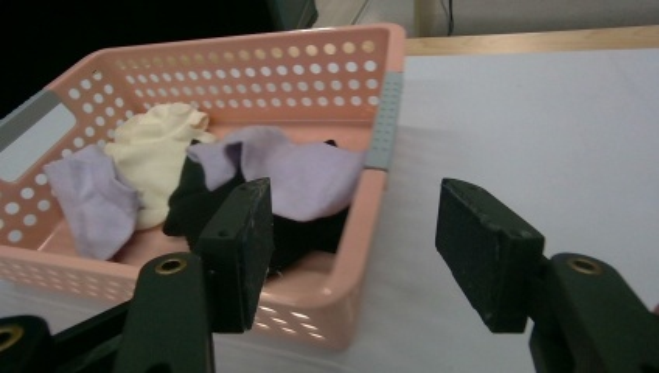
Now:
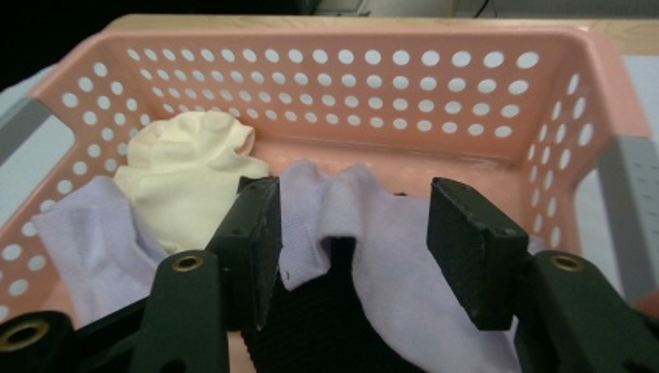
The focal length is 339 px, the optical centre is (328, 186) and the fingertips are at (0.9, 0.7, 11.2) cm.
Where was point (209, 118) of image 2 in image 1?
[174, 107]
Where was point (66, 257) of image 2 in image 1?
[65, 190]
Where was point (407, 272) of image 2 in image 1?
[289, 177]
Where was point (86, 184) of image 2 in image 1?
[81, 149]
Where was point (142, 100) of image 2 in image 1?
[126, 99]
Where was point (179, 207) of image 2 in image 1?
[149, 165]
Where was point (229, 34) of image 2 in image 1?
[185, 44]
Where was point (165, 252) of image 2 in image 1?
[137, 192]
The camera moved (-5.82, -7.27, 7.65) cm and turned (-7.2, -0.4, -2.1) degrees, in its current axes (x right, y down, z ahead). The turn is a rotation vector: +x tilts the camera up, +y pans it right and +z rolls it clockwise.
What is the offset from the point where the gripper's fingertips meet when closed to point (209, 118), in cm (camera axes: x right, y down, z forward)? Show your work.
Same point in image 1: (174, 107)
Lens distortion: small
With the camera's turn undone = (174, 107) rotated by (7.2, 0.4, 2.1) degrees = (175, 55)
Parallax in y = 55 - 118 = -63 px
Pixels from centre = 55 - 186 = -131 px
Depth = (focal length * move down - pixels from centre * move ahead) / parallax = (339 * (-7.27) - (-131) * 7.65) / (-63) = (-2464.53 - (-1002.15)) / (-63) = -1462.38 / (-63) = 23.2 cm
Right of the camera = (x - centre x) * depth / focal length = (209 - 328) * 23.2 / 339 = -8.1 cm
Down from the camera = (y - centre y) * depth / focal length = (118 - 186) * 23.2 / 339 = -4.7 cm
From the fingertips = (right, down, depth) - fingertips = (-8.1, -4.7, 23.2) - (0.9, 0.7, 11.2) = (-9.0, -5.4, 12.0) cm
Would closing now pinch that exact spot? no
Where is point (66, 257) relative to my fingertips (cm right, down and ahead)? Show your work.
Same point in image 1: (65, 190)
Lens distortion: small
With the camera's turn undone = (65, 190) rotated by (7.2, 0.4, 2.1) degrees = (67, 138)
Parallax in y = 138 - 257 = -119 px
Pixels from centre = 138 - 186 = -48 px
Depth = (focal length * move down - pixels from centre * move ahead) / parallax = (339 * (-7.27) - (-48) * 7.65) / (-119) = (-2464.53 - (-367.2)) / (-119) = -2097.33 / (-119) = 17.6 cm
Right of the camera ≈ -13.8 cm
Down from the camera ≈ 3.7 cm
From the fingertips = (right, down, depth) - fingertips = (-13.8, 3.7, 17.6) - (0.9, 0.7, 11.2) = (-14.7, 3.0, 6.4) cm
Would closing now pinch that exact spot? no
